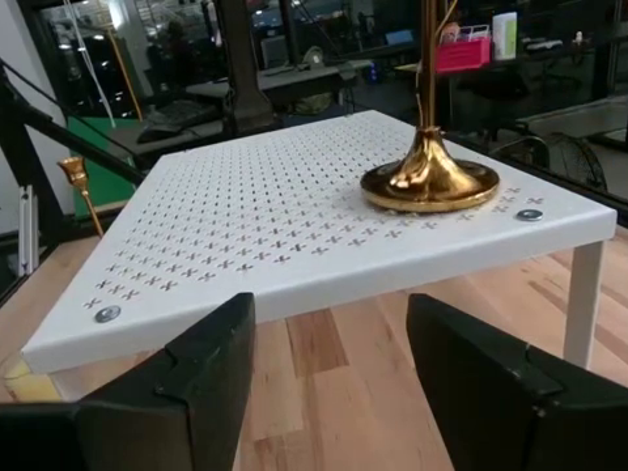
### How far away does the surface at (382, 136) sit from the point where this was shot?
about 0.344 m

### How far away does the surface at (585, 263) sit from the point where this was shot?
about 0.183 m

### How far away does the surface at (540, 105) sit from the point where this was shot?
about 3.663 m

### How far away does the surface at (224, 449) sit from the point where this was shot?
about 0.076 m

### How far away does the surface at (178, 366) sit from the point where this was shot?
about 0.066 m

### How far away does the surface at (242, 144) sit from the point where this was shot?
about 0.422 m

